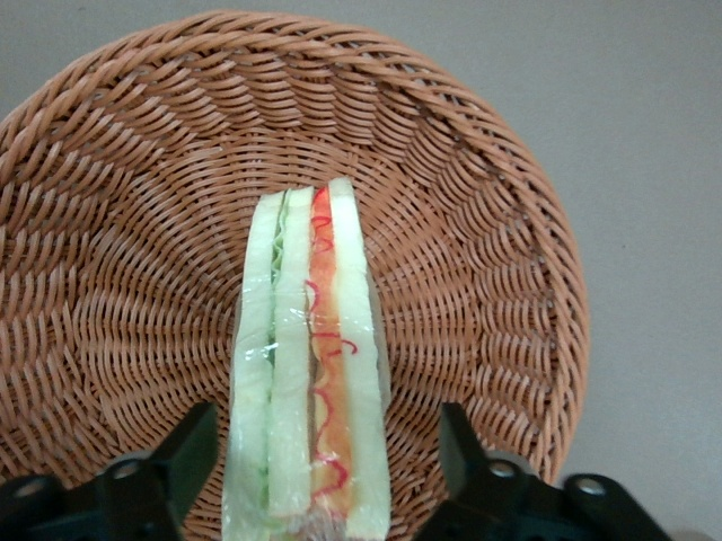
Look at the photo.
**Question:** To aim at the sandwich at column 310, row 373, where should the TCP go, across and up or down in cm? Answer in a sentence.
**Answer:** In the plane normal to the approach direction, the tool must move to align with the sandwich at column 310, row 373 by 0.6cm left and 2.1cm up.

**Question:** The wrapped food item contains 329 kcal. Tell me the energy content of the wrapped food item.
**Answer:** The wrapped food item contains 329 kcal.

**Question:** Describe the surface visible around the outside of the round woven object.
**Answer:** A plain, smooth grey surface

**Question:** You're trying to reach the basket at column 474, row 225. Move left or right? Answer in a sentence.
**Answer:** The basket at column 474, row 225 is positioned to the gripper's right.

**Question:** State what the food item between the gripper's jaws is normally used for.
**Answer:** Eating as a snack or meal

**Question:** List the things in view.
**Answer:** Wrapped sandwich, wicker basket, black gripper jaws

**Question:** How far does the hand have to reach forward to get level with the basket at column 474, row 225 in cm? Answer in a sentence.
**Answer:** In the pointing direction, the distance still to close between the jaws and the basket at column 474, row 225 is 6.8cm.

